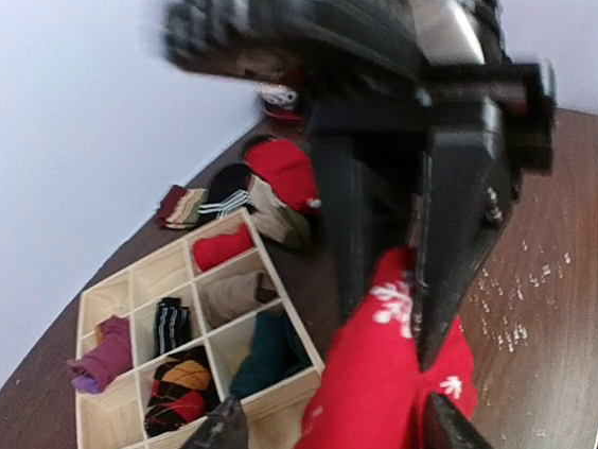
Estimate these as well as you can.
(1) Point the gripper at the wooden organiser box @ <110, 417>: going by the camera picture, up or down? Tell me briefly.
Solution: In the picture, down.
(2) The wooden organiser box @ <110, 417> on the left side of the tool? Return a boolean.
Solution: true
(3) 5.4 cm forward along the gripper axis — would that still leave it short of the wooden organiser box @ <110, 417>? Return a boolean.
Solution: true
